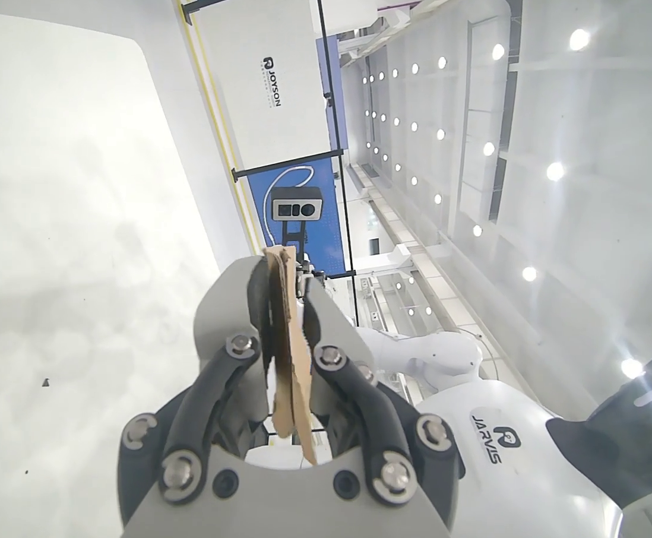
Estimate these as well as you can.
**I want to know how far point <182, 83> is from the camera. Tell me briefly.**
Looks like 2.09 metres.

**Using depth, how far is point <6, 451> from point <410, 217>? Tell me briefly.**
roughly 7.57 metres

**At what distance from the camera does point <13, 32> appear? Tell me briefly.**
Depth: 0.24 metres.

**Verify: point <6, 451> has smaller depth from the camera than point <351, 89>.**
Yes

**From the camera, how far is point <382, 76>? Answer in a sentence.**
It's about 6.92 metres away.

